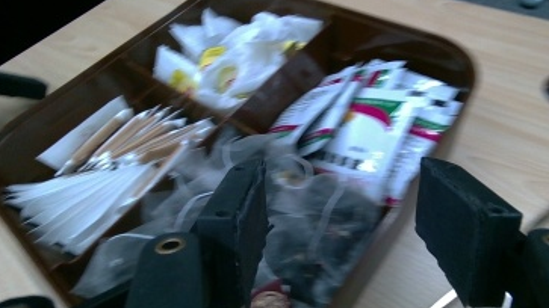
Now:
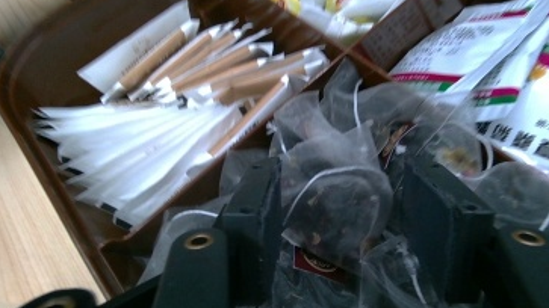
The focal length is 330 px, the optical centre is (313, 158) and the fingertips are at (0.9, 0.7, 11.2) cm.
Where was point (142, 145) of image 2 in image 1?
[84, 199]
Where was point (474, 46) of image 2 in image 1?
[314, 104]
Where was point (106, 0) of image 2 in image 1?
[60, 101]
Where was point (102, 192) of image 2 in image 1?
[54, 235]
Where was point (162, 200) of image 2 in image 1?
[99, 233]
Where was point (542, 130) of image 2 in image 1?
[354, 153]
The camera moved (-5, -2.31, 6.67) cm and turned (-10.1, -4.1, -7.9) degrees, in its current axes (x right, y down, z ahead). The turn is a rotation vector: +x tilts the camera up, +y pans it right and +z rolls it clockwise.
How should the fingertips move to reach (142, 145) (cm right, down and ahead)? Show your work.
Match in image 1: (84, 199)
Lens distortion: small
Corrected for the turn = (84, 199) rotated by (10.1, 4.1, 7.9) degrees = (118, 111)
Disparity in y = 111 - 145 = -34 px
Pixels from centre = 111 - 158 = -47 px
Depth = (focal length · move down - pixels from centre · move ahead) / disparity = (330 · (-2.31) - (-47) · 6.67) / (-34) = (-762.3 - (-313.49)) / (-34) = -448.81 / (-34) = 13.2 cm
Right of the camera = (x - centre x) · depth / focal length = (142 - 313) · 13.2 / 330 = -6.8 cm
Down from the camera = (y - centre y) · depth / focal length = (145 - 158) · 13.2 / 330 = -0.5 cm
Offset = (right, down, depth) - fingertips = (-6.8, -0.5, 13.2) - (0.9, 0.7, 11.2) = (-7.7, -1.2, 2.0) cm
Would closing now pinch that exact spot? no
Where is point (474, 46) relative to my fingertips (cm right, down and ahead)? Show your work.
Match in image 1: (314, 104)
Lens distortion: small
Corrected for the turn = (314, 104) rotated by (10.1, 4.1, 7.9) degrees = (350, 44)
Disparity in x = 350 - 474 = -124 px
Pixels from centre = 350 - 313 = 37 px
Depth = (focal length · move right - pixels from centre · move ahead) / disparity = (330 · (-5) - 37 · 6.67) / (-124) = (-1650 - 246.79) / (-124) = -1896.79 / (-124) = 15.3 cm
Right of the camera = (x - centre x) · depth / focal length = (474 - 313) · 15.3 / 330 = 7.5 cm
Down from the camera = (y - centre y) · depth / focal length = (46 - 158) · 15.3 / 330 = -5.2 cm
Offset = (right, down, depth) - fingertips = (7.5, -5.2, 15.3) - (0.9, 0.7, 11.2) = (6.6, -5.9, 4.1) cm
Would closing now pinch that exact spot? no
